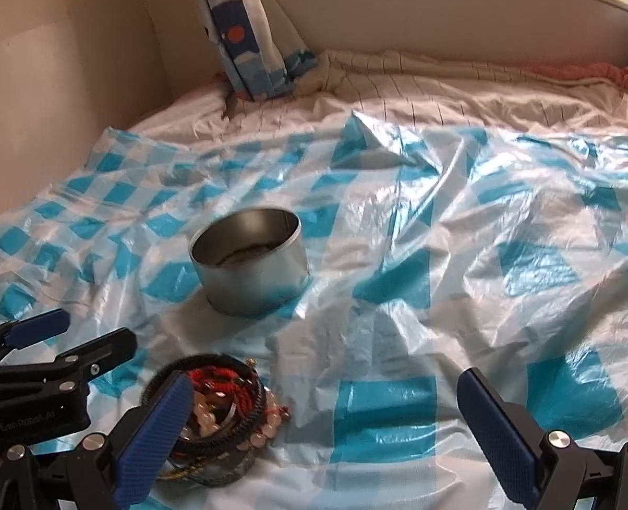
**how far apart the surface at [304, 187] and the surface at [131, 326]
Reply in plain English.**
The direct distance between the surface at [304, 187] and the surface at [131, 326] works out to 28.0 cm.

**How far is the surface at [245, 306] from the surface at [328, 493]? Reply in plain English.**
Taking depth into account, the surface at [245, 306] and the surface at [328, 493] are 15.8 cm apart.

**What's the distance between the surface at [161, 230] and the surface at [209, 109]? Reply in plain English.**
Between the surface at [161, 230] and the surface at [209, 109], the distance is 56.3 cm.

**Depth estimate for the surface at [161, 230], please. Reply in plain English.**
In this image, the depth of the surface at [161, 230] is roughly 41.0 cm.

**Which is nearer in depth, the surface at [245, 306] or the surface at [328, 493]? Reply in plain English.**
In the comparison between the surface at [245, 306] and the surface at [328, 493], the closer to the camera is the surface at [328, 493].

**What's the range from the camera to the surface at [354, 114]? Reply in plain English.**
The camera depth at the surface at [354, 114] is 51.0 cm.

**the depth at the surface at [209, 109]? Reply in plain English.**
The camera is separated from the surface at [209, 109] by 81.5 cm.

